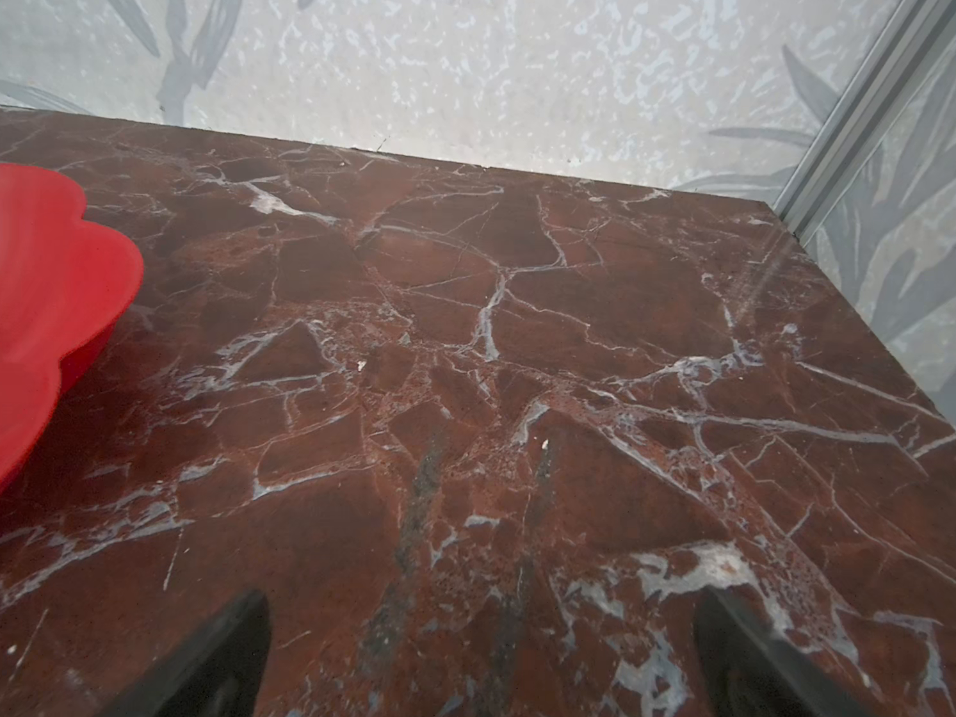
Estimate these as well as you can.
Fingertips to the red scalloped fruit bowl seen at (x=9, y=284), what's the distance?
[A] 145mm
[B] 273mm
B
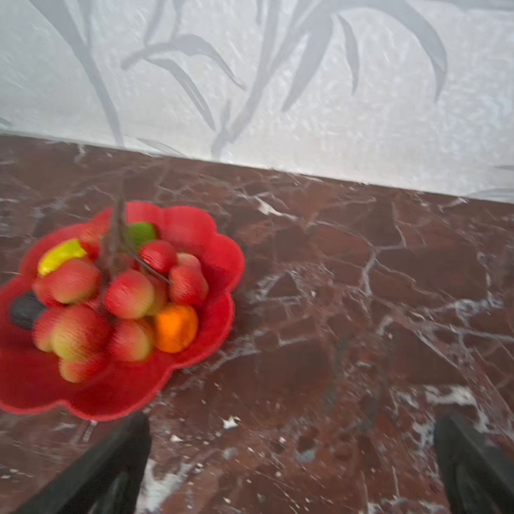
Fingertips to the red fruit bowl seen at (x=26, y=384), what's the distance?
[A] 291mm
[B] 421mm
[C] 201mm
A
